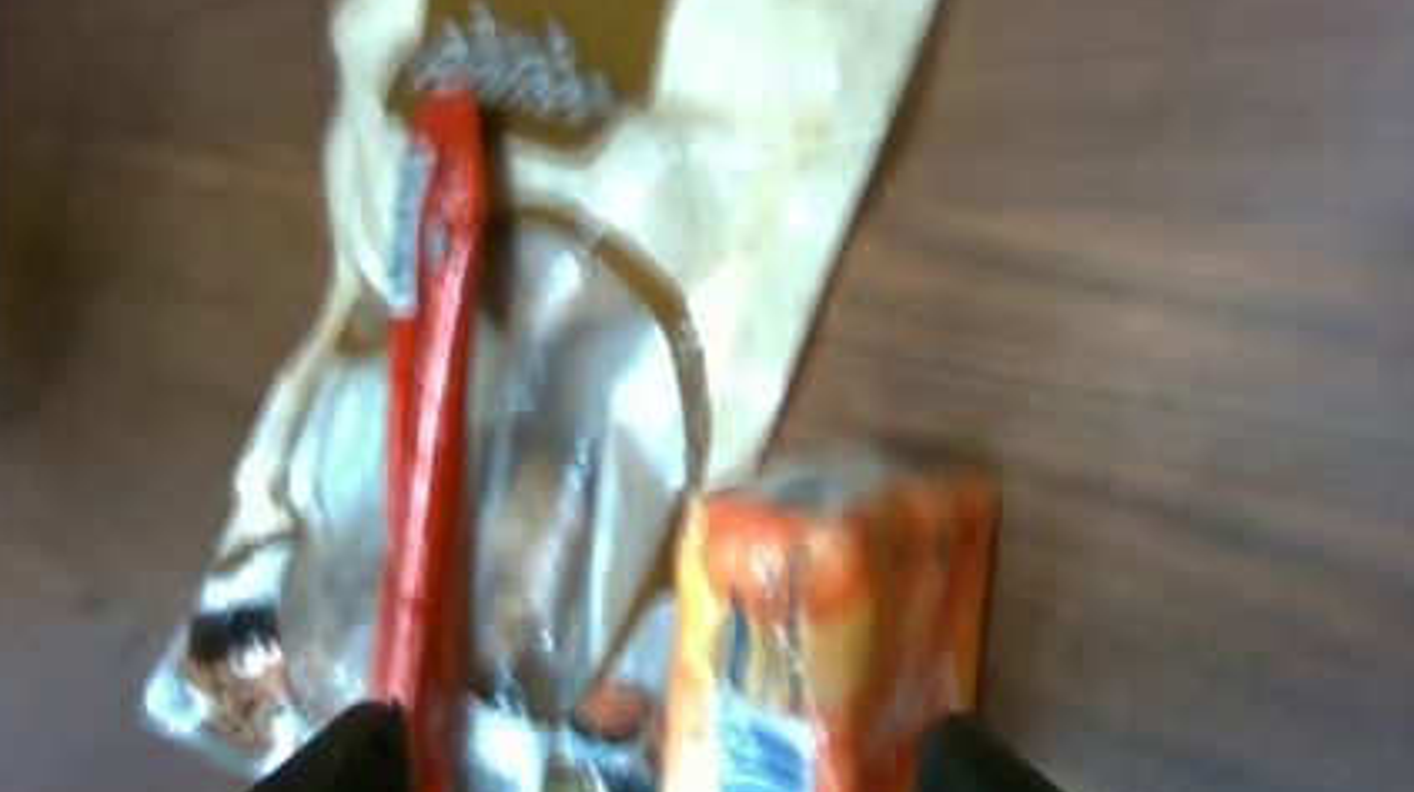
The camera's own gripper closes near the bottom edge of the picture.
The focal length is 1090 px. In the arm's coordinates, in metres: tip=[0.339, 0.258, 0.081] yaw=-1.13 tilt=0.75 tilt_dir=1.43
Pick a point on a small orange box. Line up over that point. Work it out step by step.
Small orange box: at (834, 556)
Going straight down, the gripper lands at: (1042, 574)
Error right in the picture ~ -0.009 m
Error up in the picture ~ 0.010 m
Picture right, in the arm's axes = (cos(yaw), sin(yaw)) = (cos(-1.13), sin(-1.13)) = (0.427, -0.904)
Picture up, in the arm's axes = (-sin(yaw), cos(yaw)) = (0.904, 0.427)
Move = error right * picture right + error up * picture up = -0.009 * (0.427, -0.904) + 0.010 * (0.904, 0.427) = (0.005, 0.012) m
Target = tip + move = (0.339, 0.258) + (0.005, 0.012) = (0.344, 0.270) m
Distance to move = sqrt(0.005**2 + 0.012**2) = 0.013 m
Lined up before the move (within 0.02 m)? 0.013 < 0.02, so yes
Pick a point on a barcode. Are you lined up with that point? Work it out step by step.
Barcode: at (402, 289)
Going straight down, the gripper lands at: (1042, 574)
Error right in the picture ~ -0.110 m
Error up in the picture ~ 0.044 m
Picture right, in the arm's axes = (cos(yaw), sin(yaw)) = (cos(-1.13), sin(-1.13)) = (0.427, -0.904)
Picture up, in the arm's axes = (-sin(yaw), cos(yaw)) = (0.904, 0.427)
Move = error right * picture right + error up * picture up = -0.110 * (0.427, -0.904) + 0.044 * (0.904, 0.427) = (-0.007, 0.118) m
Target = tip + move = (0.339, 0.258) + (-0.007, 0.118) = (0.332, 0.376) m
Distance to move = sqrt((-0.007)**2 + 0.118**2) = 0.118 m
Lined up (within 0.02 m)? 0.118 >= 0.02, so no
